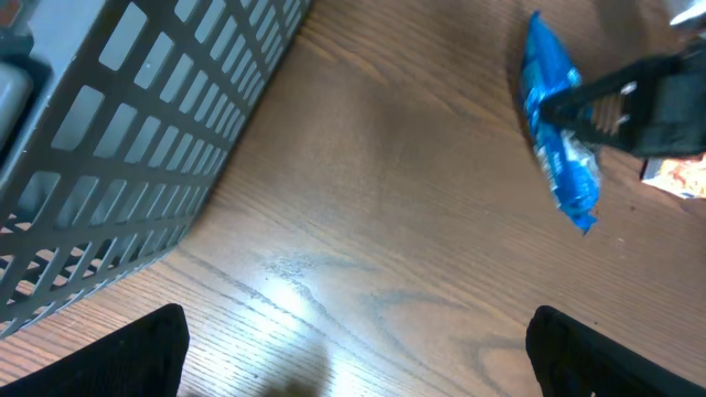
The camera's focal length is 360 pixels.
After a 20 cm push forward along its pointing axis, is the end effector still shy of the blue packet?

yes

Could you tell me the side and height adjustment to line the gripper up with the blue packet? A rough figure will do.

17 cm to the right, then 3 cm up

